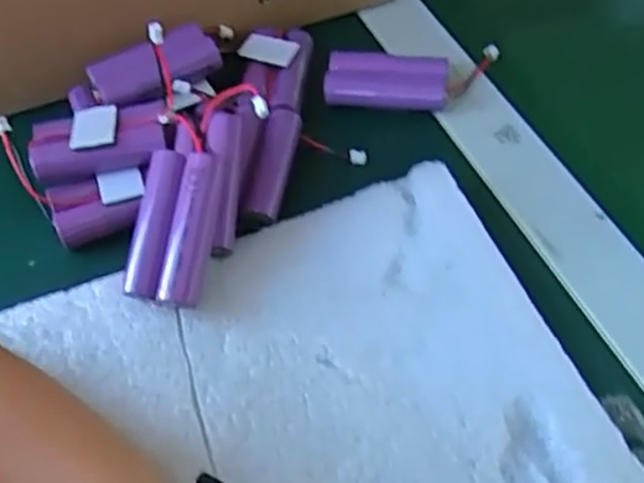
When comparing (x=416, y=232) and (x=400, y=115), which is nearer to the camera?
(x=416, y=232)

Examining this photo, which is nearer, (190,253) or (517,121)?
(190,253)

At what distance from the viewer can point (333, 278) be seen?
33.0 cm

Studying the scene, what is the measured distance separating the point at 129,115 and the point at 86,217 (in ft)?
0.184

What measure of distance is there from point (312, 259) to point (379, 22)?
208 millimetres

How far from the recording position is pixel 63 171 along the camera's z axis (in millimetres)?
360

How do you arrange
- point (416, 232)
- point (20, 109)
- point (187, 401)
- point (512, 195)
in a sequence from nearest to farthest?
1. point (187, 401)
2. point (416, 232)
3. point (512, 195)
4. point (20, 109)

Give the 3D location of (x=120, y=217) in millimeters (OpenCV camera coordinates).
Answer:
(-98, -12, 358)

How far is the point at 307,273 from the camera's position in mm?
335

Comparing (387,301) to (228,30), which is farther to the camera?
(228,30)

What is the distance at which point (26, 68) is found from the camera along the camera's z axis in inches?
16.59

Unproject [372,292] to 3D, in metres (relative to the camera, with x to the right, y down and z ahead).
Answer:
(0.022, 0.022, 0.325)

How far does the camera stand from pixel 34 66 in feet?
1.385

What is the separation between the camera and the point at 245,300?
0.328 m

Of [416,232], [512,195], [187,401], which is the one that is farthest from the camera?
[512,195]

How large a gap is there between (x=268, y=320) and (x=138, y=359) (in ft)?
0.187

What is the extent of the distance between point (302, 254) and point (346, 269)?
0.074 feet

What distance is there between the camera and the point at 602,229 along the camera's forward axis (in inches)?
14.08

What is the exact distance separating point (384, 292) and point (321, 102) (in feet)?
0.436

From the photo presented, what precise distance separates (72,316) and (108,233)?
0.049 meters

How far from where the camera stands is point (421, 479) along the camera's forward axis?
27.8 cm

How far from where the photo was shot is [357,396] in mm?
299

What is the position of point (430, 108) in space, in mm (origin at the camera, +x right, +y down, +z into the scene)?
(59, -73, 408)
